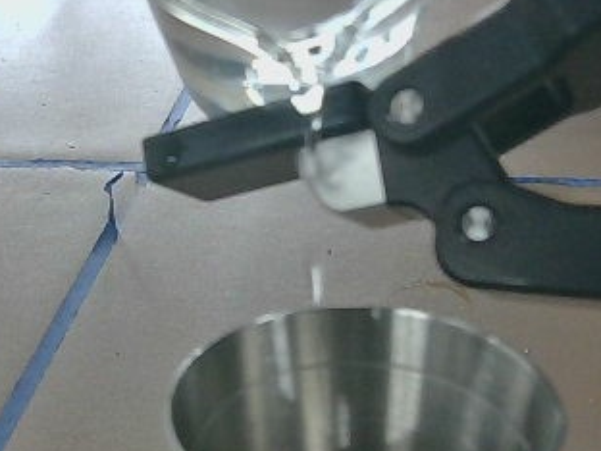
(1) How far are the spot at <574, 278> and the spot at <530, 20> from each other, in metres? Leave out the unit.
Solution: 0.035
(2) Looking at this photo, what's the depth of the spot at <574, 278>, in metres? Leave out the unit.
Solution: 0.121
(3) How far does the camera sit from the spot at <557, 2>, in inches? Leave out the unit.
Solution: 4.6
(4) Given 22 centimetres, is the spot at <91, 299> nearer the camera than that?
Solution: no
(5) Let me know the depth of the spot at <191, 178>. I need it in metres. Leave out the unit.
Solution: 0.142
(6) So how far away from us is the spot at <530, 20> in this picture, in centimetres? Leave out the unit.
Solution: 12.0
